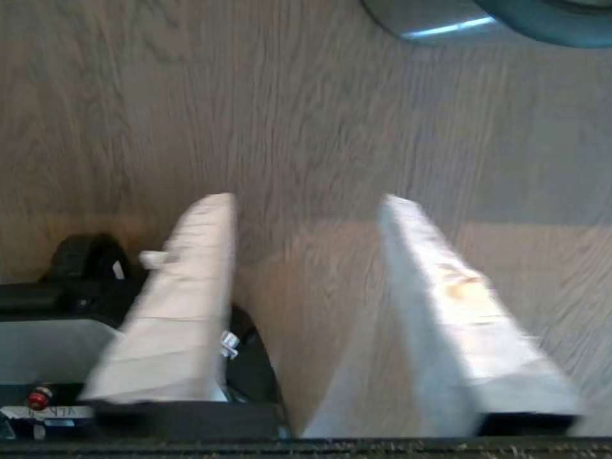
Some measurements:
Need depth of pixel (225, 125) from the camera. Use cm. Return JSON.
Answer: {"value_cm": 59.3}
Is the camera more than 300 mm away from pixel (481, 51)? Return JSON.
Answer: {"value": true}
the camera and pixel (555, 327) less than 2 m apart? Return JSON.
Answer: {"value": true}
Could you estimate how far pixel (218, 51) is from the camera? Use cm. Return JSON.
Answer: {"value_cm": 55.0}
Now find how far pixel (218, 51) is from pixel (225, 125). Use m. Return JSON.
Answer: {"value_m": 0.100}
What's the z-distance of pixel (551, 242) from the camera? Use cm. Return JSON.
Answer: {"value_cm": 67.4}
